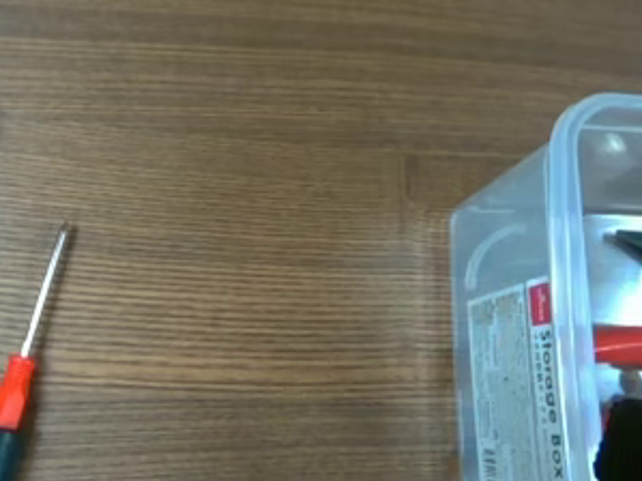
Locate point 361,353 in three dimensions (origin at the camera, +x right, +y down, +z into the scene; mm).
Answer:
(15, 44, 279)

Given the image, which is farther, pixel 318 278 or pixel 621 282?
pixel 621 282

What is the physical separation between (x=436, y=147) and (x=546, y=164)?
9.7 cm

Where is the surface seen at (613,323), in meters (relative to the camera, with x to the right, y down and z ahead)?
(0.124, 0.035, 0.309)

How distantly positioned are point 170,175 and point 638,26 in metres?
0.244

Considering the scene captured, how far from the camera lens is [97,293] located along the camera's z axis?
25.6 centimetres

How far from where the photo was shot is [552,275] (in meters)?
0.201

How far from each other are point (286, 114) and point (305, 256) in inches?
2.38

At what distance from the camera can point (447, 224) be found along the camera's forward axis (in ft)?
0.986

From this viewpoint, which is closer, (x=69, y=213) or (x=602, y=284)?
(x=69, y=213)

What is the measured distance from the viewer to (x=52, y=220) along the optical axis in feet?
0.842

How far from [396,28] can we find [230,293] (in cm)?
14.2

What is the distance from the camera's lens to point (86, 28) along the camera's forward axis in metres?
0.274

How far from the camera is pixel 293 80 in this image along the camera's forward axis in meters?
0.294

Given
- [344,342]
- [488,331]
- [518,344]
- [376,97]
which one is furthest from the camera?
[376,97]

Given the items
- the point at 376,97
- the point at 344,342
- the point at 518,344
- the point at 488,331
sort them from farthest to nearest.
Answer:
the point at 376,97 > the point at 344,342 > the point at 488,331 > the point at 518,344

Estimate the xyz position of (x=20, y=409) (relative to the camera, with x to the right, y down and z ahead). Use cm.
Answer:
(-10.1, 5.6, 23.2)

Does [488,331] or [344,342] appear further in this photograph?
[344,342]

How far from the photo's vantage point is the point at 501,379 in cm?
24.4

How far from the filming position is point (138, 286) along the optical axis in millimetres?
261

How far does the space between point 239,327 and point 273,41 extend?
0.401 feet

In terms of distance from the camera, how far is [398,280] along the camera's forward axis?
289 millimetres

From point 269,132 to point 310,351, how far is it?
0.295ft
